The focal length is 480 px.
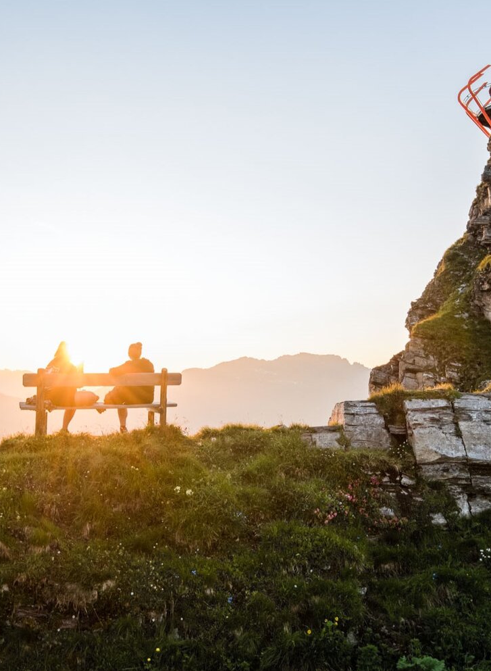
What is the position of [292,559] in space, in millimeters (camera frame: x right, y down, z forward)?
(917, 4335, 9274)

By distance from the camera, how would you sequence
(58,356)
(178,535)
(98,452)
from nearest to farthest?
(178,535) < (98,452) < (58,356)

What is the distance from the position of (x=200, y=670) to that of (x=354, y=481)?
627 cm

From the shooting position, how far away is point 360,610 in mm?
8120

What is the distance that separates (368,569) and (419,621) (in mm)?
1462

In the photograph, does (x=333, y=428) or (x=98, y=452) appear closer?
(x=98, y=452)

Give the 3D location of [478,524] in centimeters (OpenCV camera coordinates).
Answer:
(523, 424, 1071)

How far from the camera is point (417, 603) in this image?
8.39m

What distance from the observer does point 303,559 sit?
929 centimetres

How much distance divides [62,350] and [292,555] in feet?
30.7

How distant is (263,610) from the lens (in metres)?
8.06

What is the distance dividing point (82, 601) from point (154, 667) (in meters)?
1.77

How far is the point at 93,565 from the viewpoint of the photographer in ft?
28.3

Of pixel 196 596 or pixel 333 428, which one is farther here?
pixel 333 428

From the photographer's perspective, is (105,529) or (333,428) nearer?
(105,529)

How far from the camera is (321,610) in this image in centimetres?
805

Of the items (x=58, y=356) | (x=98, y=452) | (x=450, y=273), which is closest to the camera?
(x=98, y=452)

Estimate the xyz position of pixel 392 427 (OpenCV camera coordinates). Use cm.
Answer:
(449, 280, 1452)

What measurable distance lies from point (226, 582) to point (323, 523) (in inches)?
112

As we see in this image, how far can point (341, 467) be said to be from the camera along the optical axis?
1254cm

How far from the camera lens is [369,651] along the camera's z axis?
24.1ft

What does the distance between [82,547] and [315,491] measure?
5348 mm

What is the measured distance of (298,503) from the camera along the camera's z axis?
11081 mm
